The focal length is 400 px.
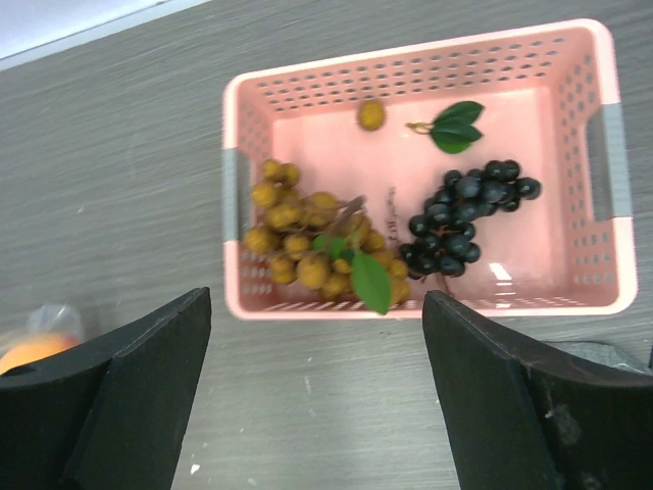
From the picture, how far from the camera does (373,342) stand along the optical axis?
380 mm

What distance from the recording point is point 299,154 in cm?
41.1

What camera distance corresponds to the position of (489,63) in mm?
327

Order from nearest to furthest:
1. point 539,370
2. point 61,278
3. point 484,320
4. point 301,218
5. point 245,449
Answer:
point 539,370, point 484,320, point 301,218, point 245,449, point 61,278

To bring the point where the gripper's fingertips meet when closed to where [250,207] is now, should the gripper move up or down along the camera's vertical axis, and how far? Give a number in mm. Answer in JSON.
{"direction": "up", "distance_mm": 56}

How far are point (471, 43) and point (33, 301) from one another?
1.781 feet

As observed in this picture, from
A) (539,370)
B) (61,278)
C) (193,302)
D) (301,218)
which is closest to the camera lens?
(539,370)

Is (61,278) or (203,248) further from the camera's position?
(61,278)

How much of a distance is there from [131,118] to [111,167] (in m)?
0.062

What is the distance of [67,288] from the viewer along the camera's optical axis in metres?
0.469

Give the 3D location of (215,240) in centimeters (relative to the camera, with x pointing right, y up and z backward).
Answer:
(-11.2, 1.0, -42.8)

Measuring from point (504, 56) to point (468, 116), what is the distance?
0.060 metres

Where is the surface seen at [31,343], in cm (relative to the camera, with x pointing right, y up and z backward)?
(-28.9, -9.4, -39.5)

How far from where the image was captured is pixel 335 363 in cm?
38.8

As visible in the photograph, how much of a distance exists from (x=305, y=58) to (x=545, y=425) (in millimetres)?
425

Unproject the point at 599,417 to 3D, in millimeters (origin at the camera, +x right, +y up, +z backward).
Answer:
(39, -23, -55)

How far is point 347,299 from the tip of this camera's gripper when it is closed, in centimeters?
19.5

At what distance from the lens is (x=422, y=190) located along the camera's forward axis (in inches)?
14.90

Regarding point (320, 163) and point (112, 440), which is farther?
point (320, 163)

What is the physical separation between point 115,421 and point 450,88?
37.1cm

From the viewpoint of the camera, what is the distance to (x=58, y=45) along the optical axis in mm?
504

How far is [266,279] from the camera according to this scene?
0.376 m

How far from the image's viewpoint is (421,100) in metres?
0.383

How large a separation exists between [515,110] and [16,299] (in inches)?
23.42

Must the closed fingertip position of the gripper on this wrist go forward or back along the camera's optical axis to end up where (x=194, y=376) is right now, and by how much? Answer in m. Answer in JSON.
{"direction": "back", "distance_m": 0.018}

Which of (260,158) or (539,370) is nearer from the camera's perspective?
(539,370)

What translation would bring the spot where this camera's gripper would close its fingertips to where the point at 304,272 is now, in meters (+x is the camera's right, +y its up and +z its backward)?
(-0.010, 0.001, -0.153)
